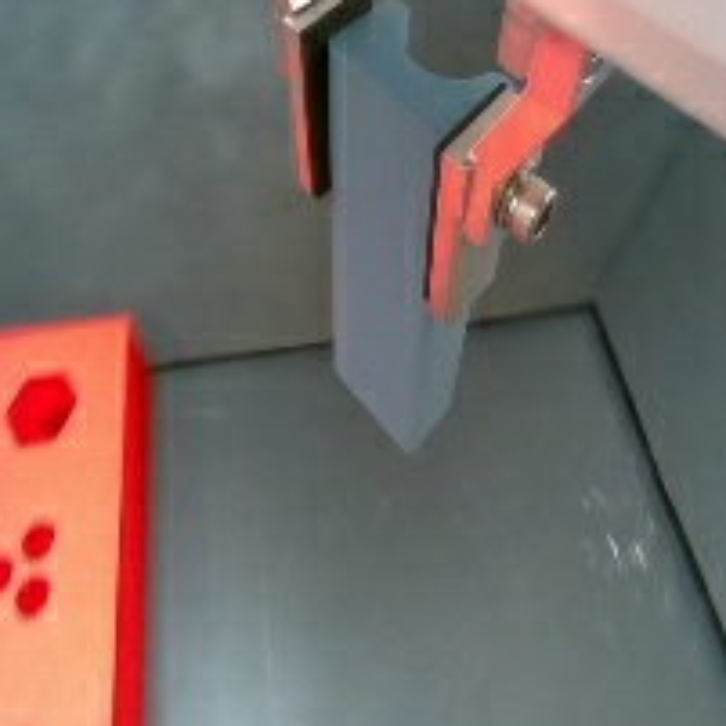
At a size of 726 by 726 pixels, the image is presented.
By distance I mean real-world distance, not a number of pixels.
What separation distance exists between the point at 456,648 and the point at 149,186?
271 mm

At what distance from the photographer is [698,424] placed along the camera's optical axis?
13.48 inches

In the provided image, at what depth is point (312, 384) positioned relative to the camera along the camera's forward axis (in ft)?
1.231

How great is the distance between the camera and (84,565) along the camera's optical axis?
0.269 metres

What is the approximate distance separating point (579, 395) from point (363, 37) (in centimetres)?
30.3

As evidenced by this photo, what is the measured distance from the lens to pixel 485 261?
13.6 centimetres

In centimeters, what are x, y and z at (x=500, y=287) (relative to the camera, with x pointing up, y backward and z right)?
(4.0, -39.2, 9.6)

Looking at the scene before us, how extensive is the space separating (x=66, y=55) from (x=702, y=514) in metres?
0.423

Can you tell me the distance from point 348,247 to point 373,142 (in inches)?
1.28

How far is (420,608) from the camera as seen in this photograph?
320 mm

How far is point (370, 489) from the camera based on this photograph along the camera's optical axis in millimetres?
347

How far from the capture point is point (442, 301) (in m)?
0.135

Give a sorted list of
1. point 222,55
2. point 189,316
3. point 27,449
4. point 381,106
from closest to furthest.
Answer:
1. point 381,106
2. point 27,449
3. point 222,55
4. point 189,316

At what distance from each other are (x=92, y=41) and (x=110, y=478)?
0.625 ft

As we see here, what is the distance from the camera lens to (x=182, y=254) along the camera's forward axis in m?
0.354

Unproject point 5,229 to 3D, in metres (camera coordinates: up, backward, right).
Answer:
(0.060, -0.334, -0.215)

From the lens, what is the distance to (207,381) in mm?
372

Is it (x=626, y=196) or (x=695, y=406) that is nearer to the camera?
(x=695, y=406)

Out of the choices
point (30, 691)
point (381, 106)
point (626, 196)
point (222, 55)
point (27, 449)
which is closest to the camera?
point (381, 106)

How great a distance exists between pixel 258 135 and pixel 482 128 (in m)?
0.256

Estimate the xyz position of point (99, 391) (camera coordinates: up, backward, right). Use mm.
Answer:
(-12, -308, -144)

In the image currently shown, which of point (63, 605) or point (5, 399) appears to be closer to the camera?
point (63, 605)

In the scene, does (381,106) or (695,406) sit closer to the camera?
(381,106)
